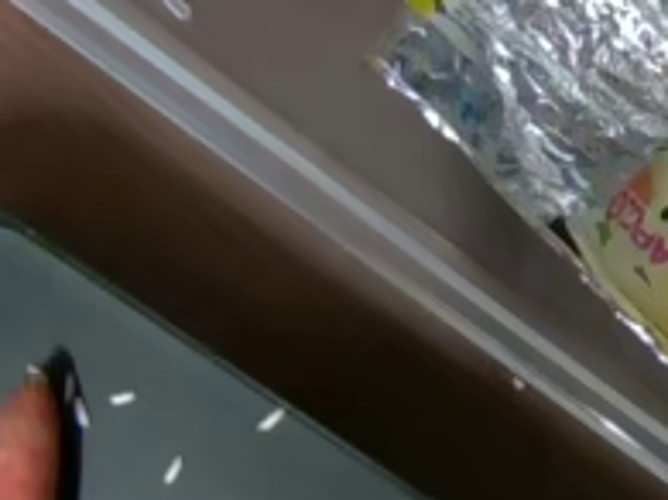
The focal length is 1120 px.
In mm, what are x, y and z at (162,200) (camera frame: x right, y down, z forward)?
(-36, -11, 257)

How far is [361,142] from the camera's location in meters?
0.25

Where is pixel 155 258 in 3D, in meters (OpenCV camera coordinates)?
(-0.038, 0.002, 0.257)

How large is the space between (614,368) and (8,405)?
0.13m

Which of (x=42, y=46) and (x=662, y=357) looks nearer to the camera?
(x=662, y=357)

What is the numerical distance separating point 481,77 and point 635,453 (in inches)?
3.60

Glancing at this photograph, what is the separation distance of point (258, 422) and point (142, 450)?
0.084 feet

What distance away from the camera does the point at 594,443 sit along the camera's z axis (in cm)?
24.8

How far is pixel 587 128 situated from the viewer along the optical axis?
227mm

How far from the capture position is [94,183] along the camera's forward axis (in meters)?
0.26

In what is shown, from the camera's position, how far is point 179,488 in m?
0.25

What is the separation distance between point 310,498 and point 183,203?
0.232 feet

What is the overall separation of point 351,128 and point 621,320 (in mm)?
74

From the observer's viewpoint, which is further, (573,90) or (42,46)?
(42,46)

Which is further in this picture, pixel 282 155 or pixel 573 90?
pixel 282 155

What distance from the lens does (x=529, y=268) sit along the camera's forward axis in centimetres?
24.9

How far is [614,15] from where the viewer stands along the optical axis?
0.22m

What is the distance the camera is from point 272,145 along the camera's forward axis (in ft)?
0.84

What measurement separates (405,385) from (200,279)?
5.1cm

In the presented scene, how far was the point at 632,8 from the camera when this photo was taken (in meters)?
0.22

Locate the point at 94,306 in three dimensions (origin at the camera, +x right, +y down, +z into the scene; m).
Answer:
(-0.050, 0.013, 0.255)
